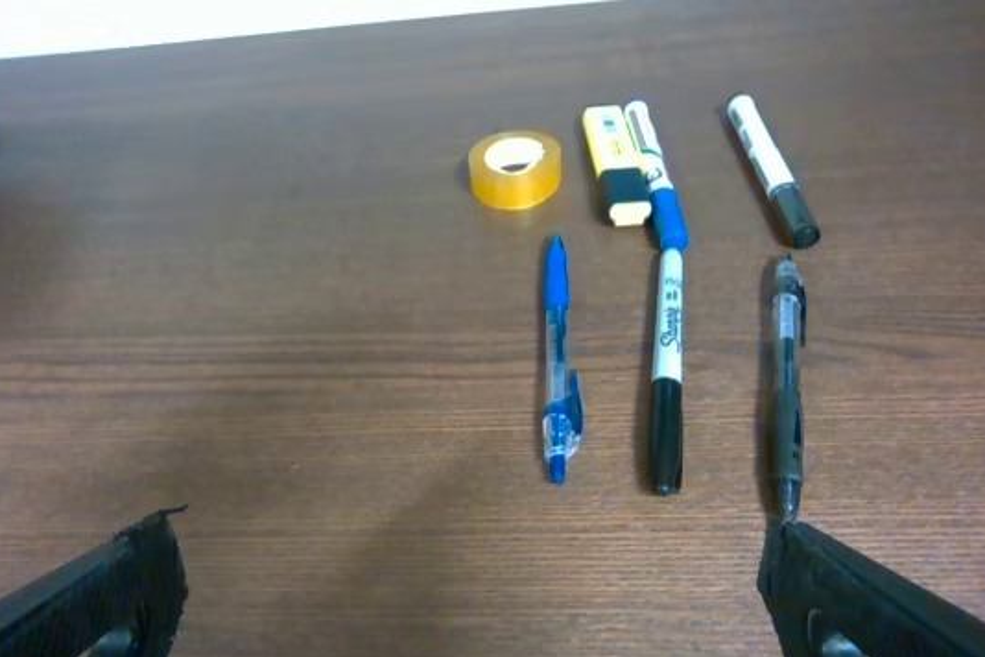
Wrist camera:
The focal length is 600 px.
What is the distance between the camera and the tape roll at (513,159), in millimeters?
354 millimeters
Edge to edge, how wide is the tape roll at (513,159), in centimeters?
5.3 centimeters
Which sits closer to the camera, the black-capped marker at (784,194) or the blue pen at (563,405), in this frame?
the blue pen
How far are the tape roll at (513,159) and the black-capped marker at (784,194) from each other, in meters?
0.150 meters
